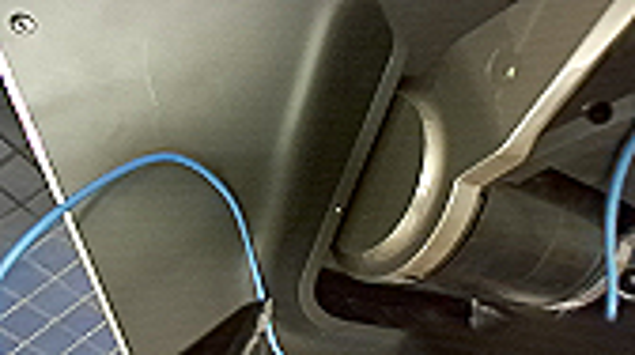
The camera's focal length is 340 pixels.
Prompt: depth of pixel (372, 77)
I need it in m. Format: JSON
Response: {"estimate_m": 0.20}

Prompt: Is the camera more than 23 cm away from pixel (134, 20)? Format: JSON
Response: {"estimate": false}

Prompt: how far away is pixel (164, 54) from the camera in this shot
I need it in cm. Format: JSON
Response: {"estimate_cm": 19}

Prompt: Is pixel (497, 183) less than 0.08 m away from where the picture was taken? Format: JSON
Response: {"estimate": false}

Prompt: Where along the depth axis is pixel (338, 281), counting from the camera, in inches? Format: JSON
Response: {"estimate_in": 11}

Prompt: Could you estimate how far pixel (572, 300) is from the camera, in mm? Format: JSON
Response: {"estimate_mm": 218}

